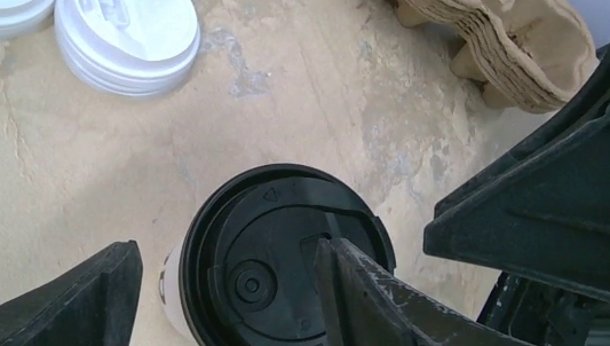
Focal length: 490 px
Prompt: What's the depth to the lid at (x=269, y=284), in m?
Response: The depth is 0.179 meters.

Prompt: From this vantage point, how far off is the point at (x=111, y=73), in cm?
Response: The camera is 27.7 centimeters from the point at (x=111, y=73).

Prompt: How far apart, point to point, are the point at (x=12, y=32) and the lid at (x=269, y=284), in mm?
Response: 217 millimeters

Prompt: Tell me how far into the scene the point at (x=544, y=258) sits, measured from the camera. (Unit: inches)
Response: Somewhere near 7.4 inches.

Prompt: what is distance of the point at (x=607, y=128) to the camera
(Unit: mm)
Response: Approximately 169 millimeters.

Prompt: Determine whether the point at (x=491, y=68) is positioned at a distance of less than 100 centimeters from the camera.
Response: yes

